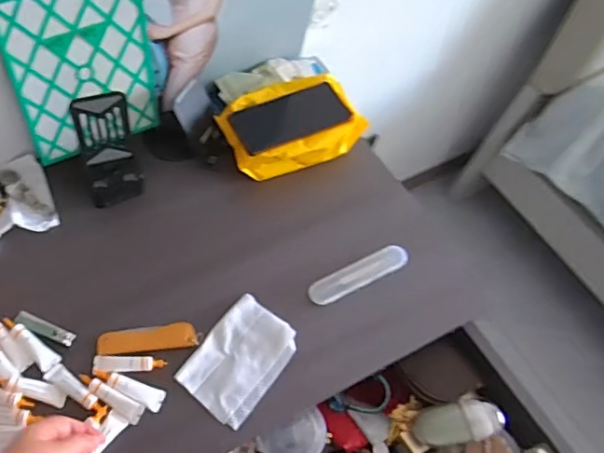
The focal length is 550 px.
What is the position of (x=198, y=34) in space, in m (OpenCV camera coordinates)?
(-0.143, -0.257, 0.723)

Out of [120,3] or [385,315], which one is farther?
[385,315]

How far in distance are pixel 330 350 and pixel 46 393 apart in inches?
13.34

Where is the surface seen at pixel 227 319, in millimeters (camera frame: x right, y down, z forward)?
(-93, 113, 655)

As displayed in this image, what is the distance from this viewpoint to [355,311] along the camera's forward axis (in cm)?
69.1

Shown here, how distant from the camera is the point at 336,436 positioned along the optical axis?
708mm

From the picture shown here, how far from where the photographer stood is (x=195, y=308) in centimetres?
66.1

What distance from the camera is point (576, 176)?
1.394 meters

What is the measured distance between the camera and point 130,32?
0.626m

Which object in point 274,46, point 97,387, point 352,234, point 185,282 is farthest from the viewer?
point 274,46

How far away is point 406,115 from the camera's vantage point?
1.722 meters

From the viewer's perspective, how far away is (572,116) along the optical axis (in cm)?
137.7

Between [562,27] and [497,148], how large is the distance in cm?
36.7

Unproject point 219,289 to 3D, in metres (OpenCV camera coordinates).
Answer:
(-0.107, 0.080, 0.678)

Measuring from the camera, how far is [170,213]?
2.367 ft

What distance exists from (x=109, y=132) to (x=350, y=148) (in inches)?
13.98

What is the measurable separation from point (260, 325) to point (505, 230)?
126.3 centimetres

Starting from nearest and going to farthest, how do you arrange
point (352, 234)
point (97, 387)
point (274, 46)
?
point (97, 387) < point (352, 234) < point (274, 46)

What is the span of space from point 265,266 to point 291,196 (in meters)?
0.118

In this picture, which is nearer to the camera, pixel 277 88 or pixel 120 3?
pixel 120 3

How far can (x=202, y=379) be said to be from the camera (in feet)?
2.002
